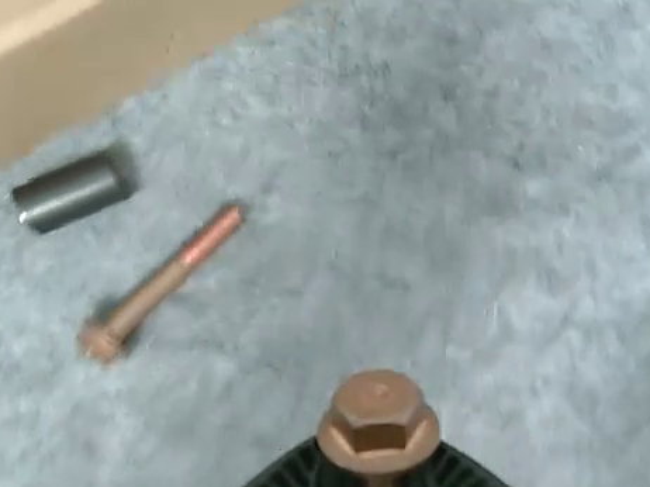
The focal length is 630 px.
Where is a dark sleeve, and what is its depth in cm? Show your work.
Location: (72, 190)
Edge pixels: (19, 214), (133, 165)
Size in pixels = sqrt((133 - 19)**2 + (214 - 165)**2) = 124 px
True size ~ 4.2 cm
Distance = focal length * true size / size in pixels = 630 * 4.2 / 124 = 21.3 cm
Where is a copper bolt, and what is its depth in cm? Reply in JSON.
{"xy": [377, 486], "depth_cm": 11.4}
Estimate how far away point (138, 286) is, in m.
0.238
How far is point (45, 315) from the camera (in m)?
0.233
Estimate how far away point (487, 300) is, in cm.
26.8
